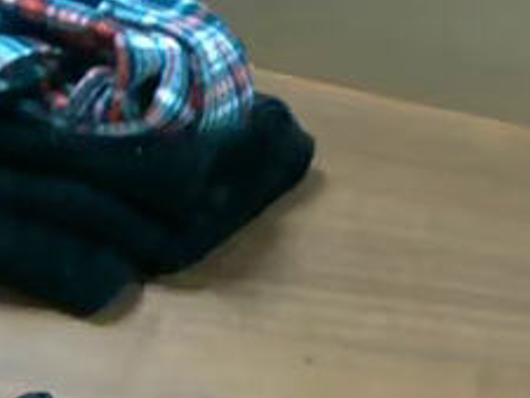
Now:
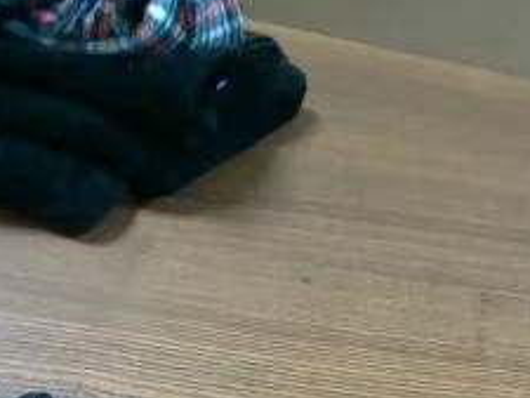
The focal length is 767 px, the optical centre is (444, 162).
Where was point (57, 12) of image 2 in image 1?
[69, 97]
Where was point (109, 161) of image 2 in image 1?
[118, 242]
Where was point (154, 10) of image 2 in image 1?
[163, 94]
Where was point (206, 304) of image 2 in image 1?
[209, 391]
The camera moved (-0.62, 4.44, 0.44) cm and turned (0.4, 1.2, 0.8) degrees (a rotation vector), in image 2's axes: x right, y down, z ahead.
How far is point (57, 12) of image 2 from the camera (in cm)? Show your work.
In image 1: (69, 97)
Lens distortion: small
Corrected for the turn = (69, 97) rotated by (-0.4, -1.2, -0.8) degrees = (48, 107)
Parallax in y = 107 - 12 = 95 px
Pixels from centre = 107 - 162 = -55 px
Depth = (focal length * move down - pixels from centre * move ahead) / parallax = (767 * 4.44 - (-55) * 0.44) / 95 = (3405.48 - (-24.2)) / 95 = 3429.68 / 95 = 36.1 cm
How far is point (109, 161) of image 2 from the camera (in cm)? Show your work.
In image 1: (118, 242)
Lens distortion: small
Corrected for the turn = (118, 242) rotated by (-0.4, -1.2, -0.8) degrees = (100, 253)
Parallax in y = 253 - 161 = 92 px
Pixels from centre = 253 - 162 = 91 px
Depth = (focal length * move down - pixels from centre * move ahead) / parallax = (767 * 4.44 - 91 * 0.44) / 92 = (3405.48 - 40.04) / 92 = 3365.44 / 92 = 36.6 cm
